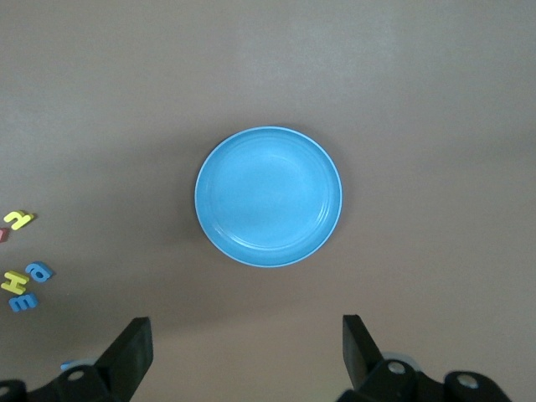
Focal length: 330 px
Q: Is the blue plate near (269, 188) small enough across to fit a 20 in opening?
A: Yes.
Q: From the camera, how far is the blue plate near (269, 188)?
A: ~0.450 m.
